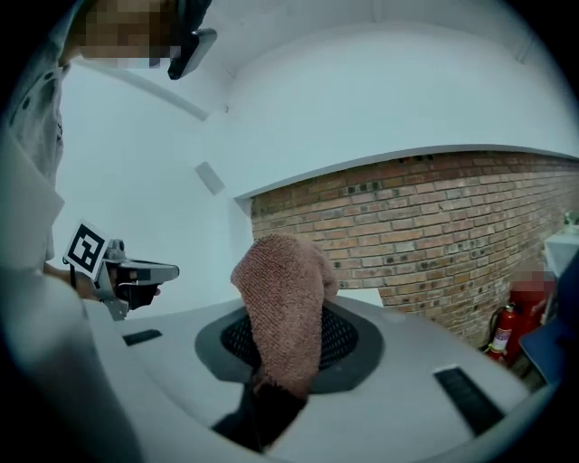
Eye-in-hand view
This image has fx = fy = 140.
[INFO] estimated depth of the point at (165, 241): 0.63 m.
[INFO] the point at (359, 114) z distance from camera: 0.58 m.
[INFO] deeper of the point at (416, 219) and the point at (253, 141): The point at (253, 141).
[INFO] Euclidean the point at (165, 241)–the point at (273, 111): 1.12 m.
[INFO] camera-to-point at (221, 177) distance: 0.88 m.
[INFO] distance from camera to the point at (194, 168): 0.85 m.
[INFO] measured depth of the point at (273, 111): 0.82 m.
